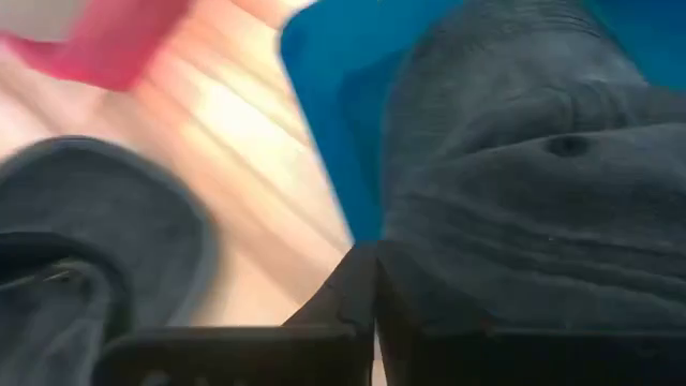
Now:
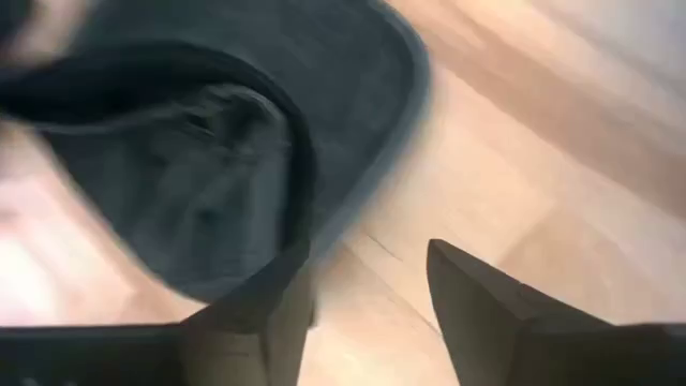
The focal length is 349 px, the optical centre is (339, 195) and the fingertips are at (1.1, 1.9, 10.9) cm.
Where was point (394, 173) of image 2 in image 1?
[198, 313]
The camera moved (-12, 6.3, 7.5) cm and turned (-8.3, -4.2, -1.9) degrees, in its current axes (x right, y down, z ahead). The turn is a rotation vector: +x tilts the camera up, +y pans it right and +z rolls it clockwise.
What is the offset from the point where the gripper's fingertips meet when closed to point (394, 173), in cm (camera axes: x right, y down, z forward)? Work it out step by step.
Match in image 1: (198, 313)
Lens distortion: small
Corrected for the turn = (198, 313) rotated by (8.3, 4.2, 1.9) degrees = (229, 253)
Shift in x = 229 - 394 = -165 px
Pixels from centre = 229 - 339 = -110 px
Depth = (focal length × move right - pixels from centre × move ahead) / shift = (349 × (-12) - (-110) × 7.5) / (-165) = (-4188 - (-825)) / (-165) = -3363 / (-165) = 20.4 cm
Right of the camera = (x - centre x) × depth / focal length = (394 - 339) × 20.4 / 349 = 3.2 cm
Down from the camera = (y - centre y) × depth / focal length = (173 - 195) × 20.4 / 349 = -1.3 cm
Offset = (right, down, depth) - fingertips = (3.2, -1.3, 20.4) - (1.1, 1.9, 10.9) = (2.1, -3.2, 9.5) cm
Between the fingers? no
